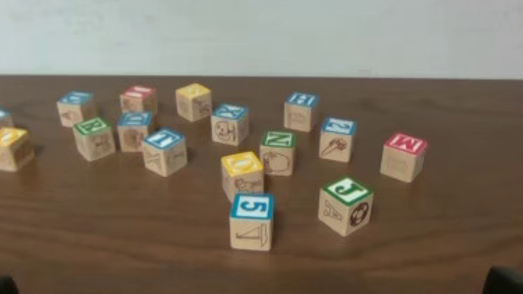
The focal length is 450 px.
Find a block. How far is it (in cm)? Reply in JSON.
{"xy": [347, 198], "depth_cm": 34.1}
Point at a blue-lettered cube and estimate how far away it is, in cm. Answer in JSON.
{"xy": [229, 121], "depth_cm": 45.4}
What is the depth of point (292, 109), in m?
0.483
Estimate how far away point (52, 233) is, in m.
0.360
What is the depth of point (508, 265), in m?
0.321
